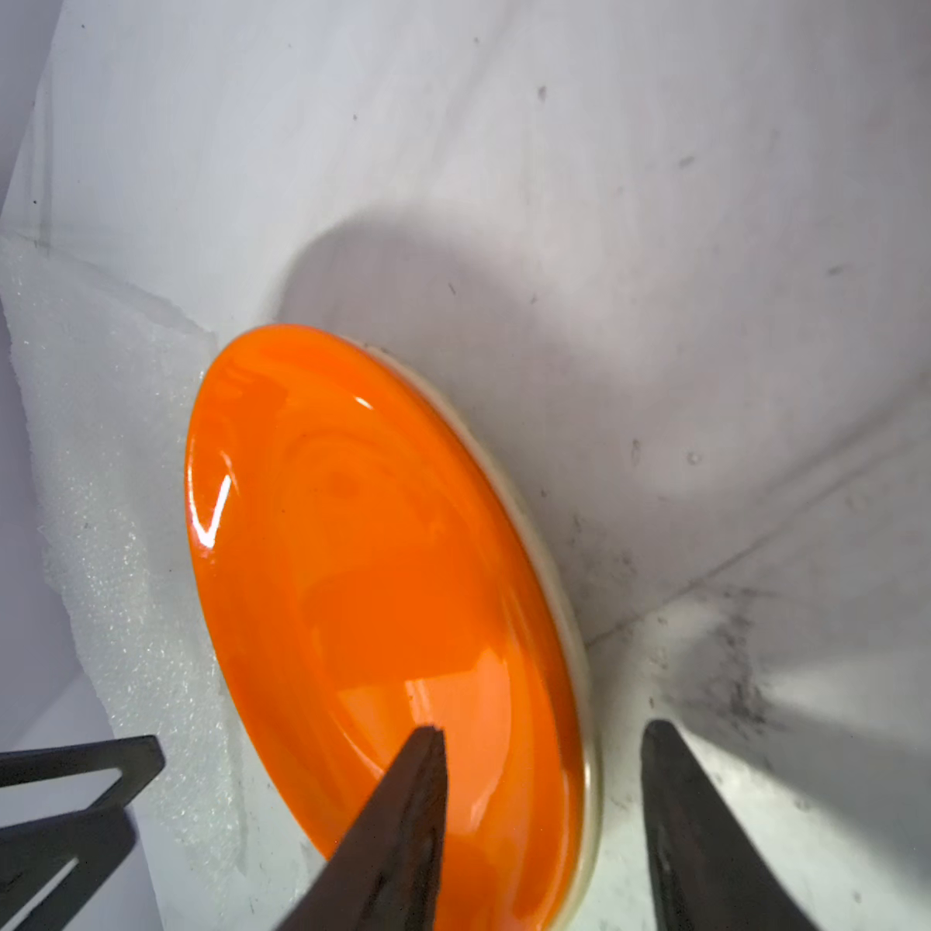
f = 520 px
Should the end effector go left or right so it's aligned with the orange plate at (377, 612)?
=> left
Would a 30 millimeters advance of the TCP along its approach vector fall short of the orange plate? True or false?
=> true
